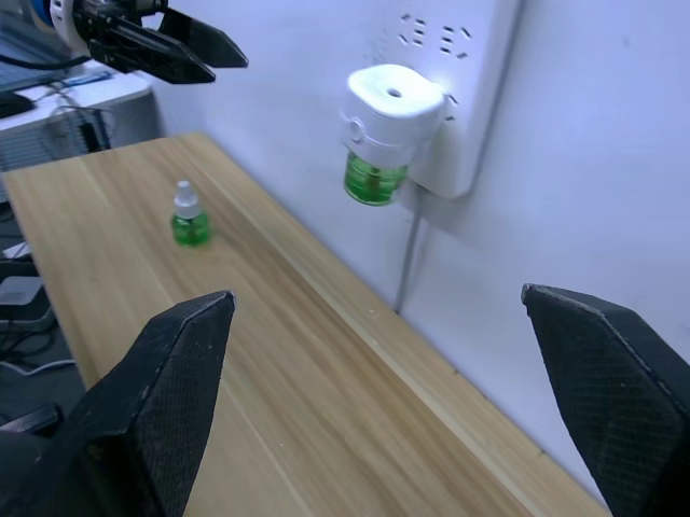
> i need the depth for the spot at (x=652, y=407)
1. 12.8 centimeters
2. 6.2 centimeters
2
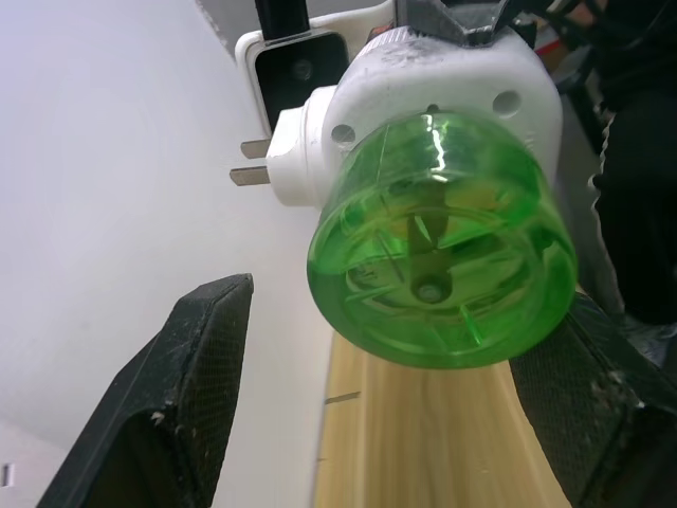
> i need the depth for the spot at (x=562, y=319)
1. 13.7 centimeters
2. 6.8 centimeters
2
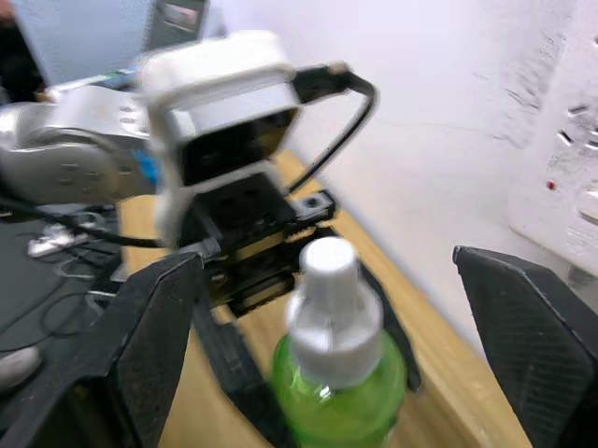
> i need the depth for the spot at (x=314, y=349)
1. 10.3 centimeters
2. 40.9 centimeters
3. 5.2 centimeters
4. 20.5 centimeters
1
